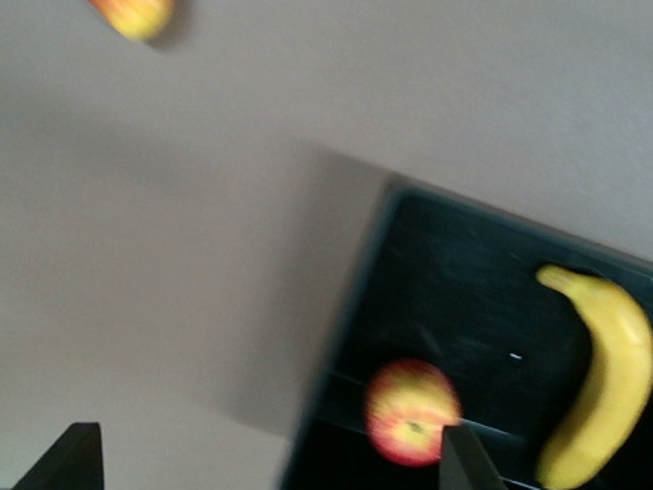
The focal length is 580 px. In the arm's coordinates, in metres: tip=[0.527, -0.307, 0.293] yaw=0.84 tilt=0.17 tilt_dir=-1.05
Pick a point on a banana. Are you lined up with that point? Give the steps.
Banana: at (610, 401)
Going straight down, the gripper lands at: (314, 224)
Offset right in the image ≈ 0.225 m
Offset up in the image ≈ -0.129 m
Image right, in the arm's axes = (cos(yaw), sin(yaw)) = (cos(0.84), sin(0.84)) = (0.667, 0.745)
Image up, in the arm's axes = (-sin(yaw), cos(yaw)) = (-0.745, 0.667)
Move = offset right × image right + offset up × image up = 0.225 × (0.667, 0.745) + (-0.129) × (-0.745, 0.667) = (0.246, 0.082) m
Target = tip + move = (0.527, -0.307) + (0.246, 0.082) = (0.773, -0.225) m
Distance to move = √(0.246² + 0.082²) = 0.259 m
Lined up (within 0.02 m)? 0.259 ≥ 0.02, so no
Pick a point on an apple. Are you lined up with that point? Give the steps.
Apple: at (413, 401)
Going straight down, the gripper lands at: (314, 224)
Offset right in the image ≈ 0.073 m
Offset up in the image ≈ -0.119 m
Image right, in the arm's axes = (cos(yaw), sin(yaw)) = (cos(0.84), sin(0.84)) = (0.667, 0.745)
Image up, in the arm's axes = (-sin(yaw), cos(yaw)) = (-0.745, 0.667)
Move = offset right × image right + offset up × image up = 0.073 × (0.667, 0.745) + (-0.119) × (-0.745, 0.667) = (0.137, -0.025) m
Target = tip + move = (0.527, -0.307) + (0.137, -0.025) = (0.664, -0.332) m
Distance to move = √(0.137² + (-0.025)²) = 0.139 m
Lined up (within 0.02 m)? 0.139 ≥ 0.02, so no
